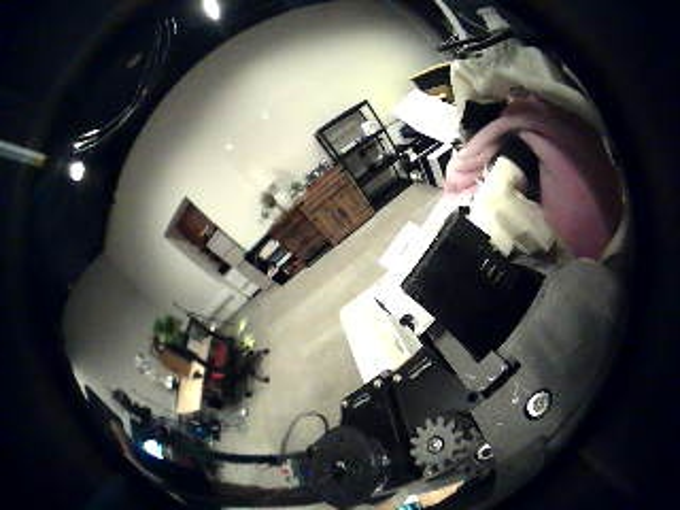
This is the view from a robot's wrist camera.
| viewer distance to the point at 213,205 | 2.0 metres |
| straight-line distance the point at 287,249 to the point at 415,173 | 2.3 metres |
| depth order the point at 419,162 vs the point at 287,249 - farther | the point at 287,249 |
